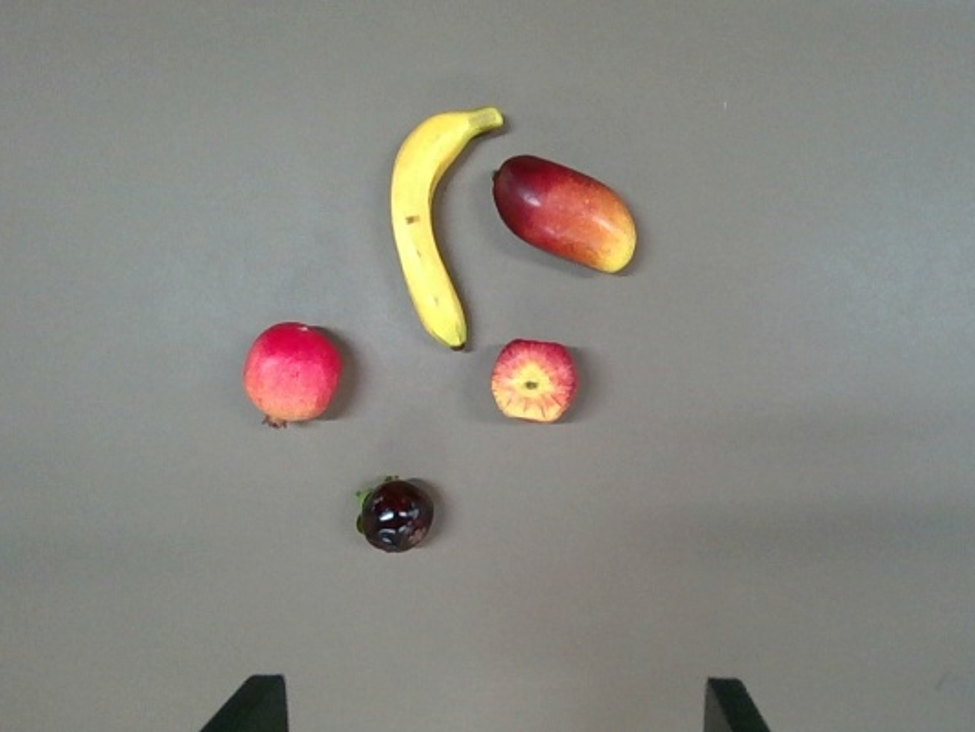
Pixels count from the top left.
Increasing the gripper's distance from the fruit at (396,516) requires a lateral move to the right.
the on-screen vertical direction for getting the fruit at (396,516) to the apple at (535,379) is up
